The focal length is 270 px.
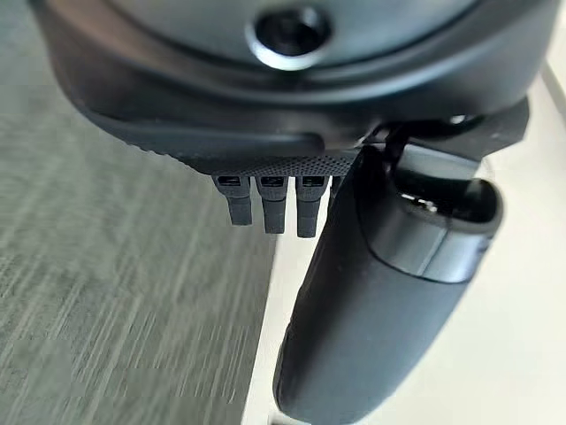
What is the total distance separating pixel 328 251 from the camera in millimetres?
70

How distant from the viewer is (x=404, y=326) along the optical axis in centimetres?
6.9

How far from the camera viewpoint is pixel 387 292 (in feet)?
0.210

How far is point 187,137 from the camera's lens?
2.36 inches

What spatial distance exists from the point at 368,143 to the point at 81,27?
0.056 meters

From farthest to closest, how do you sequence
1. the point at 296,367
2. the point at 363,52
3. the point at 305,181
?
the point at 305,181, the point at 296,367, the point at 363,52

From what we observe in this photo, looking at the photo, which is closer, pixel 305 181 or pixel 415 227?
pixel 415 227

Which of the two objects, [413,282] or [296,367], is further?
[296,367]

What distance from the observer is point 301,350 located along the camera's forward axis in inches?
3.25

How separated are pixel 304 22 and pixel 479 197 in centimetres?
5.1

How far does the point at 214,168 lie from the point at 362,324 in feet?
0.256

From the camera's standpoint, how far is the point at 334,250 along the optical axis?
6.8cm

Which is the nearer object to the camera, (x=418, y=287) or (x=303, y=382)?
(x=418, y=287)

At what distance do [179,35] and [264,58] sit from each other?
0.014m

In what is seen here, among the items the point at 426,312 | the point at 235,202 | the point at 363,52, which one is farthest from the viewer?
the point at 235,202

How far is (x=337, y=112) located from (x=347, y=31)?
1.2 cm

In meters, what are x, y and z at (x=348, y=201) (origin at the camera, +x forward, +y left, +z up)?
(0.064, -0.013, 0.005)

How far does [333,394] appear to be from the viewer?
8.7 cm

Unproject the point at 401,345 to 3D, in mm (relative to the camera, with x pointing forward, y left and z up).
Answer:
(72, -29, -33)

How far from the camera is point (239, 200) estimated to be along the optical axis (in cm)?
16.4

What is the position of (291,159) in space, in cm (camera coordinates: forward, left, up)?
(10.0, 0.1, 2.4)

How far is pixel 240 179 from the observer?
0.442ft
